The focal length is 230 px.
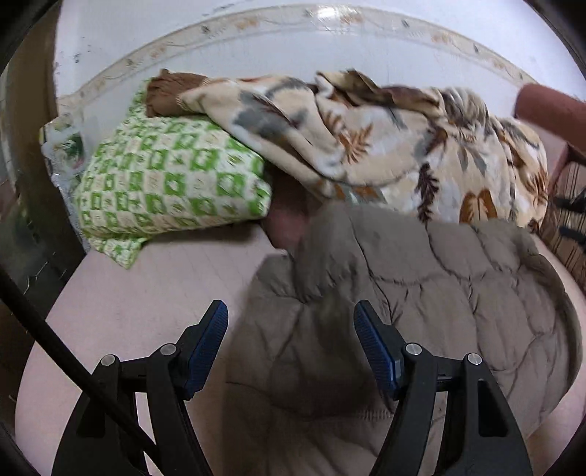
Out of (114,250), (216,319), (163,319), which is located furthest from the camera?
(114,250)

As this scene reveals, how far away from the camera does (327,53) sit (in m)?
0.46

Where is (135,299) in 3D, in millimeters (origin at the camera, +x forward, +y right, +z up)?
(326, -280, -99)

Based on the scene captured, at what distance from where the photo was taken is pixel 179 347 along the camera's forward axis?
2.84 inches

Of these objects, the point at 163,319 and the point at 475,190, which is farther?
the point at 475,190

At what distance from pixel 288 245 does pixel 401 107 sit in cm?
40.2

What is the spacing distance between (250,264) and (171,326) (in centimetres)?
18.0

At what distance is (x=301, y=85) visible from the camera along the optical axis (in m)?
0.42

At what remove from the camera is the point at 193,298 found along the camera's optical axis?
0.34m

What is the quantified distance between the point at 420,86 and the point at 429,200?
1.415ft

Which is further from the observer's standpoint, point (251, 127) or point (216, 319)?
point (251, 127)

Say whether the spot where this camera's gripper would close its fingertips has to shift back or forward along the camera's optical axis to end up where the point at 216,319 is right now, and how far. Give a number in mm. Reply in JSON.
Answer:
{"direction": "back", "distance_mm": 32}

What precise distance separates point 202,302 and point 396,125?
49.3 cm

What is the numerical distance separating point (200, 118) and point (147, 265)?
0.995 feet

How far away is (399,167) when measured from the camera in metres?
0.36

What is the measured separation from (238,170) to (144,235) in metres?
0.27

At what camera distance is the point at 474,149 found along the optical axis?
0.37m

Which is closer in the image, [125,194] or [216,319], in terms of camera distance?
[216,319]

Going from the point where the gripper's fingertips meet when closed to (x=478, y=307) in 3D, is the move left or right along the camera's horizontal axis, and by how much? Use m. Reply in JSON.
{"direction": "right", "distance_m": 0.184}

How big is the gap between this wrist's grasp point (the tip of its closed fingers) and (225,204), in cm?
23.8

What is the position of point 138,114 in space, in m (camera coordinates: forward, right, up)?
(0.408, -0.395, 0.336)

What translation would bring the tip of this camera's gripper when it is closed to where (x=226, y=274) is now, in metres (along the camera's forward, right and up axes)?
(0.247, -0.113, -0.017)

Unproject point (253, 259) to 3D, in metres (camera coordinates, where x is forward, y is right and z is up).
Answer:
(0.414, -0.070, -0.028)

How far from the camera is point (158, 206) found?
333mm

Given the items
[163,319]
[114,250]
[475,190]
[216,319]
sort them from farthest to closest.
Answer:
[114,250], [475,190], [163,319], [216,319]

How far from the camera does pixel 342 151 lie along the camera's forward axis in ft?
1.14

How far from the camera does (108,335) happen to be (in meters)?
0.26
